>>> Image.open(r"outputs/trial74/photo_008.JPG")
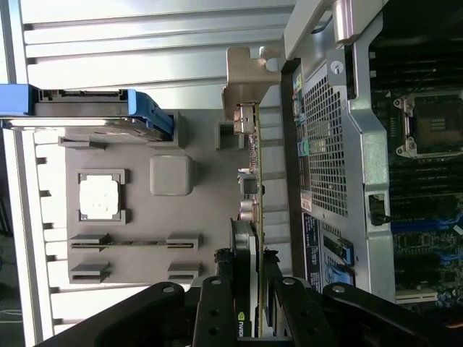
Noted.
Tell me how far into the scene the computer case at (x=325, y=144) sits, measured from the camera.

239 mm

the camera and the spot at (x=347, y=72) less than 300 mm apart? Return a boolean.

true

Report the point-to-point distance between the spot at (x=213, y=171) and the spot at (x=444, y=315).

313 mm

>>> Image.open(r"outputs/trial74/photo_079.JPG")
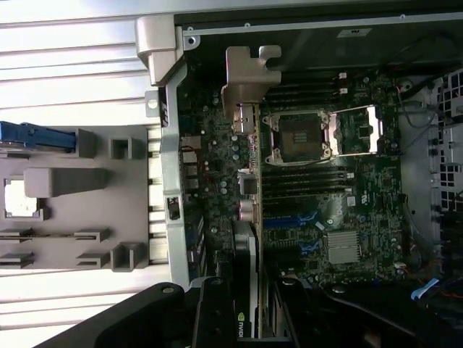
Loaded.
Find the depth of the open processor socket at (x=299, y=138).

396 mm

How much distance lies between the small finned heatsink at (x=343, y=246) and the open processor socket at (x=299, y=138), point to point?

165 mm

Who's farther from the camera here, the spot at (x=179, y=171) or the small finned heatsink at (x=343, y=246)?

the small finned heatsink at (x=343, y=246)

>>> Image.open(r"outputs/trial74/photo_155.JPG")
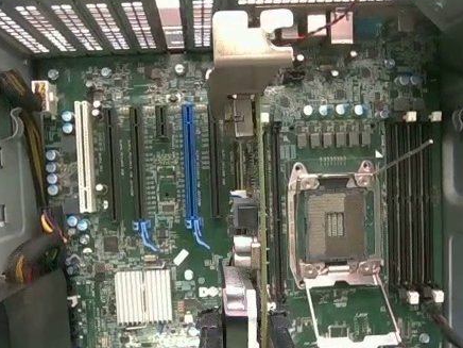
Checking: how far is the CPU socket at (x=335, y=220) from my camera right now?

341 mm

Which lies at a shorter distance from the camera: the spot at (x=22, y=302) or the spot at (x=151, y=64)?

the spot at (x=22, y=302)

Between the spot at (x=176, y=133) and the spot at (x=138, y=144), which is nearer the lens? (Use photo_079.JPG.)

the spot at (x=176, y=133)

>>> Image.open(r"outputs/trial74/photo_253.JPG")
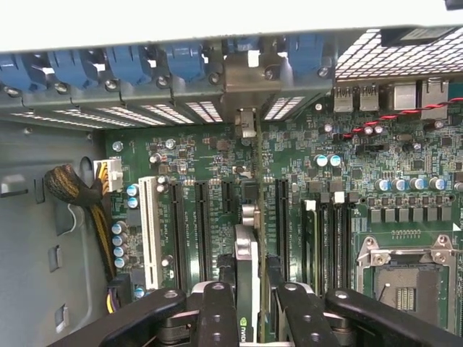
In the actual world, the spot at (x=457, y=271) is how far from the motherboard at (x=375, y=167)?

104 mm

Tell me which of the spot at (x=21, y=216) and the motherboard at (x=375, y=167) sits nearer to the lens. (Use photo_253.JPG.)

the spot at (x=21, y=216)

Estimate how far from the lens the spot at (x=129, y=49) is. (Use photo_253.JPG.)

95 mm

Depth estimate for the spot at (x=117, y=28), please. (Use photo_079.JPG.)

407 mm

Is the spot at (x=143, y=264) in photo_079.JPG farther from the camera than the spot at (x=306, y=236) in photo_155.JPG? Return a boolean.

true

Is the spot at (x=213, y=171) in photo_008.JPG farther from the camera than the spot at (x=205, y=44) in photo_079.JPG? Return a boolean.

true

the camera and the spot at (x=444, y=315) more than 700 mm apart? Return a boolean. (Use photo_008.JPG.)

false

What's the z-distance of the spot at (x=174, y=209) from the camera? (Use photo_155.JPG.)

333 mm

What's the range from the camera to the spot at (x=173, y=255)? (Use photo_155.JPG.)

332 mm

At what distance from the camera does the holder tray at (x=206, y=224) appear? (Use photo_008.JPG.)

341 mm

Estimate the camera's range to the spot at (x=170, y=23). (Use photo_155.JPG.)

281 mm

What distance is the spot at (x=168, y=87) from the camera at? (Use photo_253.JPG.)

110 mm

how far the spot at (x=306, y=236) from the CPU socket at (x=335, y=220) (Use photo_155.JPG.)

27 mm

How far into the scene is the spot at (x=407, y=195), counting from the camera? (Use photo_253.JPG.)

215 mm

